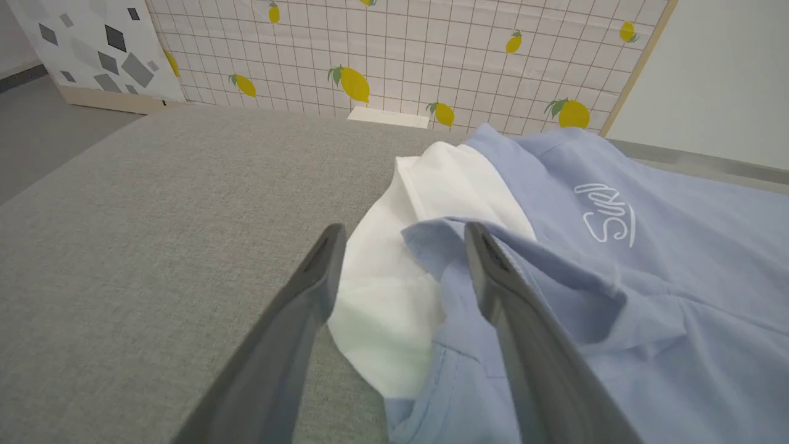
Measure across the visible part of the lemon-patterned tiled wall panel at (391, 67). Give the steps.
Actual span ≈ 123.9 cm
Endpoints: (179, 67), (640, 67)
Span in the image = 640 − 179 = 461 px
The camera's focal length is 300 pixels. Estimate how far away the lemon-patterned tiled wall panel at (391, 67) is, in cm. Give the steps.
Distance = focal length × actual span / span in the image = 300 × 123.9 / 461 = 80.6 cm
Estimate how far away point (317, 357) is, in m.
0.153
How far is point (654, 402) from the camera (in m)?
0.144
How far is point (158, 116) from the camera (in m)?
0.370
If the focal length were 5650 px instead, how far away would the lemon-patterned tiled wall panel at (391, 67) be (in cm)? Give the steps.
Distance = focal length × actual span / span in the image = 5650 × 123.9 / 461 = 1518.5 cm
